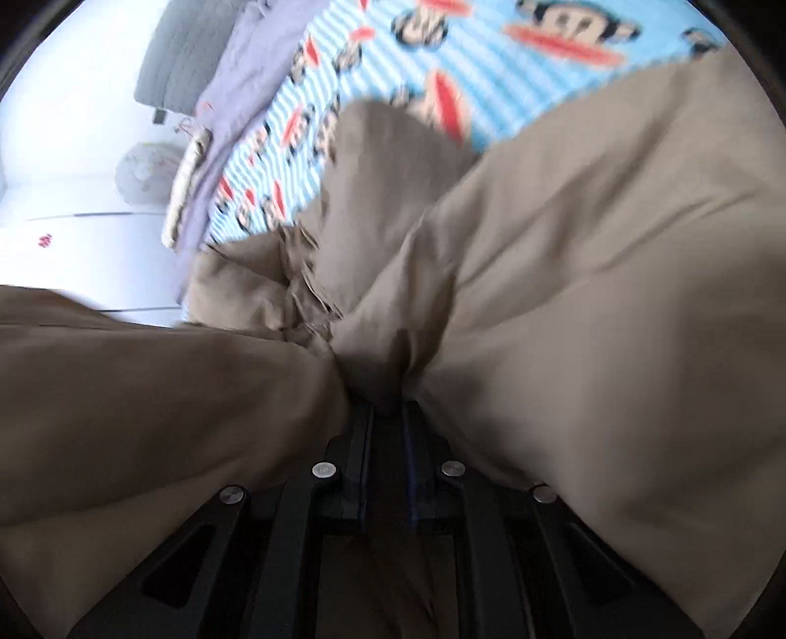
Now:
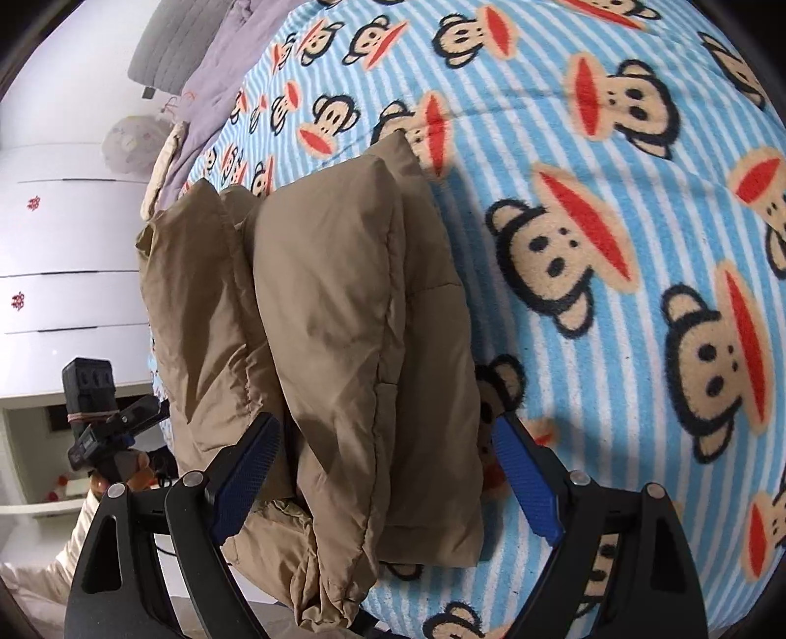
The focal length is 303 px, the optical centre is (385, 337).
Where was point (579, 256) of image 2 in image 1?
out of view
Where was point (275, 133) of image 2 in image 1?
[433, 46]
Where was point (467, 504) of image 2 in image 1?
out of view
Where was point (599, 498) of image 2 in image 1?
on the gripper
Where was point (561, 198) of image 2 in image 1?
out of view
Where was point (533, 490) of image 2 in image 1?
on the gripper
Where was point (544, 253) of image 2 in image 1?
out of view
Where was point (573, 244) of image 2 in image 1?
out of view
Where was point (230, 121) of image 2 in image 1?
[292, 80]
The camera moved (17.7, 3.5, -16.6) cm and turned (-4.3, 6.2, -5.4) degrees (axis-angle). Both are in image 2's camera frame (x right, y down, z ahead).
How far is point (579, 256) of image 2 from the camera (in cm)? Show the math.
In image 1: out of view, so can't triangulate
Depth ~ 12.6 cm
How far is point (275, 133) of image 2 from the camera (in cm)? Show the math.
In image 1: (433, 46)
Lens distortion: too large to triangulate
Depth ~ 29.5 cm
